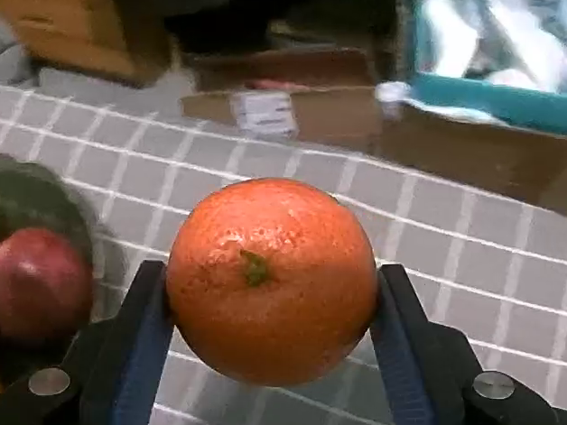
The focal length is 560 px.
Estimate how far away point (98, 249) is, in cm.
30.9
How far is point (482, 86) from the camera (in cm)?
45.7
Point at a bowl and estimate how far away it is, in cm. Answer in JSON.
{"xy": [60, 198], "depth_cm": 34.6}
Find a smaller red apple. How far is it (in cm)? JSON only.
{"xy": [35, 283], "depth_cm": 28.1}
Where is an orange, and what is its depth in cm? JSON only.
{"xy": [273, 279], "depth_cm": 9.7}
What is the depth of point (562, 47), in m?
0.497
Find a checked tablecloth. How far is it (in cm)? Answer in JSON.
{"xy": [566, 351], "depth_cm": 29.0}
